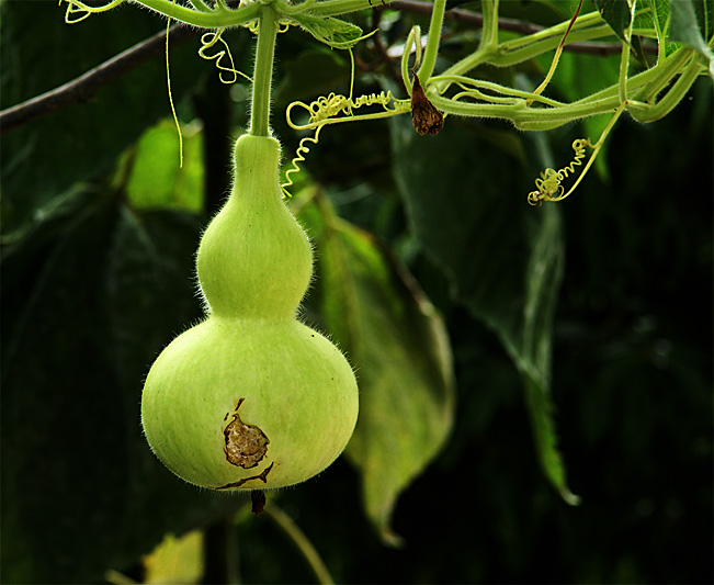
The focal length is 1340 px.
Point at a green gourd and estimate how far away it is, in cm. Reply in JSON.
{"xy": [250, 352], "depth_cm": 54.1}
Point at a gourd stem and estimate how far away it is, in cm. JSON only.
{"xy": [263, 71], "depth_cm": 54.5}
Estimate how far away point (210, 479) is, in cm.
53.8
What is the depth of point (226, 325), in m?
0.560
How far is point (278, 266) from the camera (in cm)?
57.1
